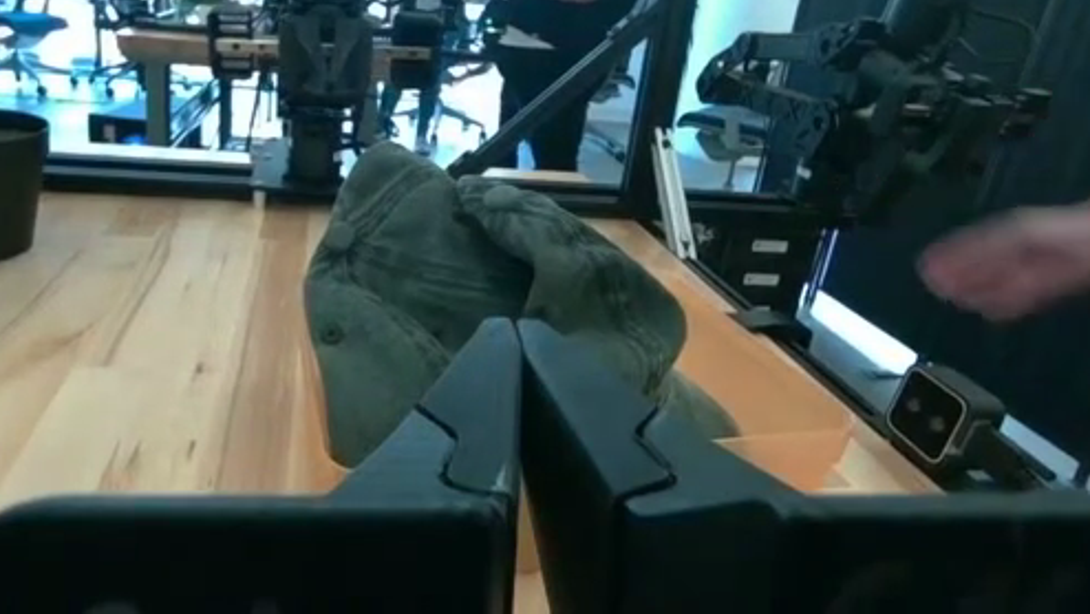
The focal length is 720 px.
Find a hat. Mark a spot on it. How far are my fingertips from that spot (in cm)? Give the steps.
Where the fingertips would meet: pixel (524, 348), depth ~ 11.0 cm
Hat: pixel (449, 252), depth ~ 35.8 cm
Forward = object depth - fingertip depth = 35.8 - 11.0 = 24.8 cm
Right of the fingertips ~ -1.5 cm
Down from the fingertips ~ -0.5 cm
Total distance = sqrt(forward**2 + right**2 + down**2) = sqrt(24.8**2 + (-1.5)**2 + (-0.5)**2) = 24.9 cm
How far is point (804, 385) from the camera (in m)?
0.373
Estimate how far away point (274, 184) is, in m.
0.733
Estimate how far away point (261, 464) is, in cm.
36.6
